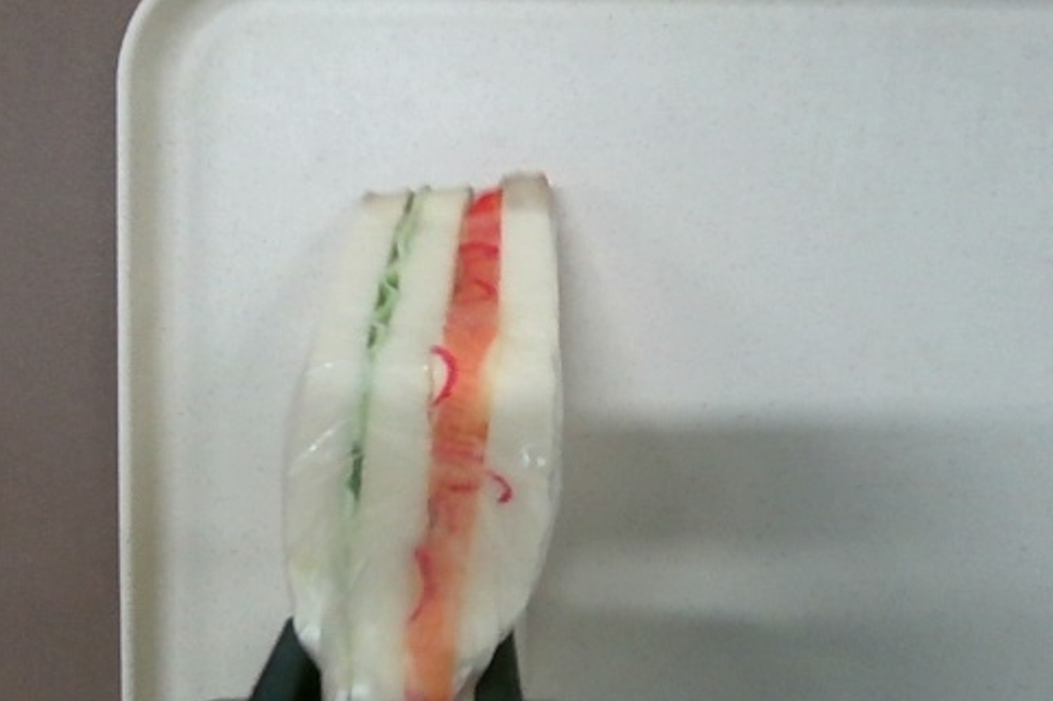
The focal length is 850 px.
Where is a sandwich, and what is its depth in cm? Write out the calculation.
Location: (427, 466)
Edges: (285, 539), (549, 539)
Size in pixels = 549 - 285 = 264 px
Actual size: about 4.7 cm
Depth = focal length * actual size / size in pixels = 850 * 4.7 / 264 = 15.1 cm
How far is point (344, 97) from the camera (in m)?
0.21
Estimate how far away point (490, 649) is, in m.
0.14
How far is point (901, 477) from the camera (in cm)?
21.0
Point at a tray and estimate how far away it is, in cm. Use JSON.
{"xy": [807, 182], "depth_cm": 20.4}
